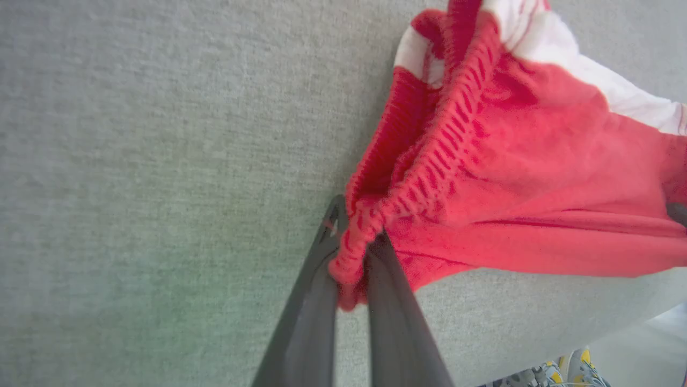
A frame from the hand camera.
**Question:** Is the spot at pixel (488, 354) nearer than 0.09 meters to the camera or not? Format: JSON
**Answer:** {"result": false}

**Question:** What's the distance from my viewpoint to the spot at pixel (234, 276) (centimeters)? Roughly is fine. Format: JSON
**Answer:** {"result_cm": 10}

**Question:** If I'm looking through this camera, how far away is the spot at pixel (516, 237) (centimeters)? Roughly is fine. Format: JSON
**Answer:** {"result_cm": 14}

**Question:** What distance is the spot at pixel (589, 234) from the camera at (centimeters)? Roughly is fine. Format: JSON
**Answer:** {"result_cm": 17}

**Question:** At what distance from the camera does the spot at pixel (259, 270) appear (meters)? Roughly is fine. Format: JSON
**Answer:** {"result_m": 0.10}

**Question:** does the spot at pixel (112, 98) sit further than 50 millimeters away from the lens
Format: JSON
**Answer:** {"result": true}

